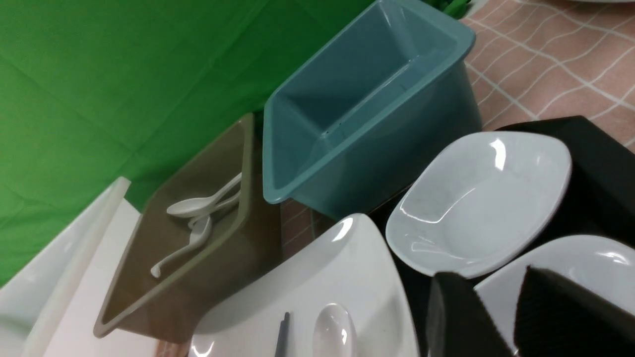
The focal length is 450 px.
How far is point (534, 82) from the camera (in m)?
0.430
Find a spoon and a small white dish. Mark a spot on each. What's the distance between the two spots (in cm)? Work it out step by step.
Spoon: at (334, 332), depth ≈ 33.5 cm
Small white dish: at (477, 207), depth ≈ 36.6 cm
Offset across the image ≈ 14.9 cm
Depth offset = 36.6 - 33.5 = 3.1 cm
Total distance = sqrt(offset across the image^2 + depth offset^2) = sqrt(14.9^2 + 3.1^2) = 15.2 cm
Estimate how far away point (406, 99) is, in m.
0.373
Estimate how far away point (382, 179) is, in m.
0.439
